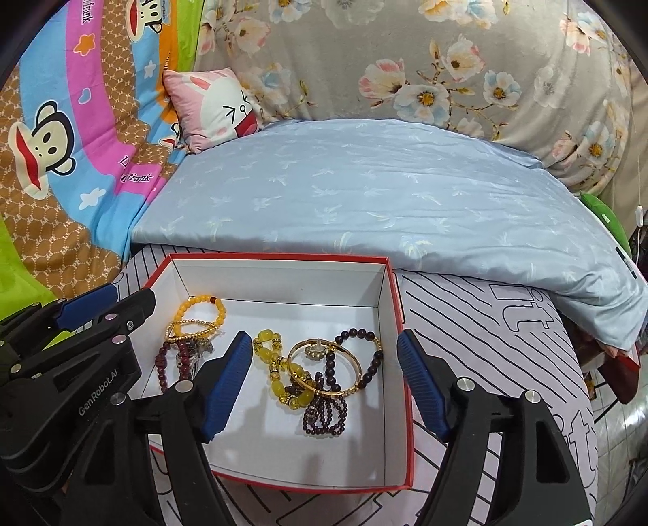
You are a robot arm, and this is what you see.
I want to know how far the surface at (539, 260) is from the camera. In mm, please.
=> 262mm.
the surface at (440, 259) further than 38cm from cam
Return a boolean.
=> False
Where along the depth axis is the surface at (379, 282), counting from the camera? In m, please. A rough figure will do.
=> 0.23m.
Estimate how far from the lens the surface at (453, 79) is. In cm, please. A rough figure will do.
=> 62cm.
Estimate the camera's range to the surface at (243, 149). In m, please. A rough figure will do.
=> 0.63m.
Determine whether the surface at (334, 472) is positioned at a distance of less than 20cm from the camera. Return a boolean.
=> True
